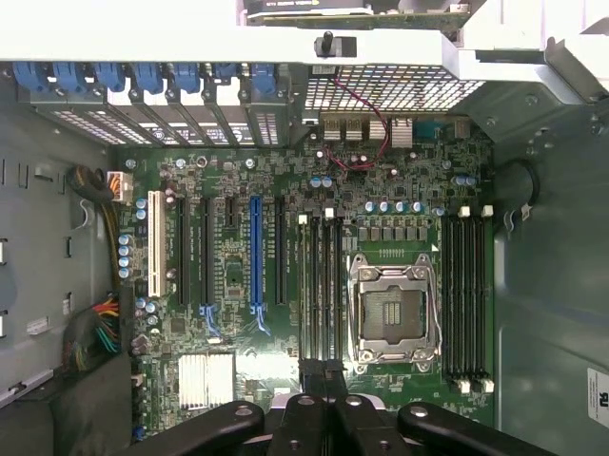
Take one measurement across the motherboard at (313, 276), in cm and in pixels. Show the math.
Actual span ≈ 31.6 cm
Edge pixels: (127, 282), (491, 272)
Span in pixels = √((491 − 127)² + (282 − 272)²) = 364 px
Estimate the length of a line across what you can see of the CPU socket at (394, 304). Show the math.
Actual span ≈ 8.3 cm
Edge pixels: (394, 266), (394, 362)
Span in pixels = 362 − 266 = 96 px
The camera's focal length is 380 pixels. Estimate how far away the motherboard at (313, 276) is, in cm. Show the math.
Depth = focal length × actual span ÷ span in pixels = 380 × 31.6 ÷ 364 = 33.0 cm
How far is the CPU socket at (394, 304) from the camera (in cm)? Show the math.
Depth = focal length × actual span ÷ span in pixels = 380 × 8.3 ÷ 96 = 32.9 cm
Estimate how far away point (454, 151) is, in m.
0.331
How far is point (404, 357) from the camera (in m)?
0.323
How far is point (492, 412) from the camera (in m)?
0.331
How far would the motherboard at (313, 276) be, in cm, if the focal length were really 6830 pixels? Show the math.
Depth = focal length × actual span ÷ span in pixels = 6830 × 31.6 ÷ 364 = 592.9 cm
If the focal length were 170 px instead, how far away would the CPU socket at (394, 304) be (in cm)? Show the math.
Depth = focal length × actual span ÷ span in pixels = 170 × 8.3 ÷ 96 = 14.7 cm
